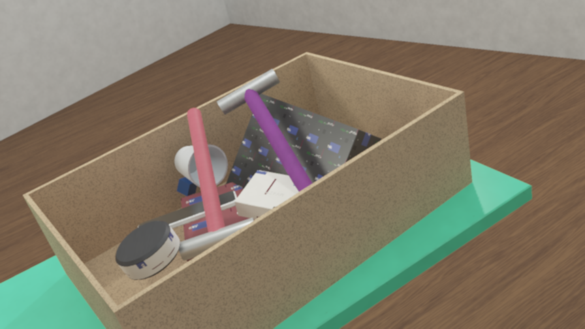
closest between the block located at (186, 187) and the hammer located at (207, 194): The hammer.
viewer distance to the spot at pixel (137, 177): 108.7 cm.
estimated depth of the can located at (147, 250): 79.6 cm.
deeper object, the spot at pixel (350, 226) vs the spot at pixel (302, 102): The spot at pixel (302, 102).
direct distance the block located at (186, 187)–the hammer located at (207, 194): 18.5 cm.
